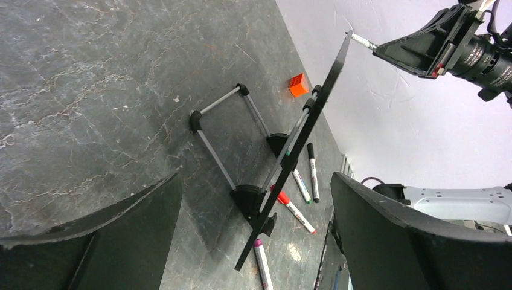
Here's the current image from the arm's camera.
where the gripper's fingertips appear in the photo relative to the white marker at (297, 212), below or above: Above.
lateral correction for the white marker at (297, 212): Right.
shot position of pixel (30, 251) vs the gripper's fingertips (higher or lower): Lower.
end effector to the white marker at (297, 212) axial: 0.11 m.
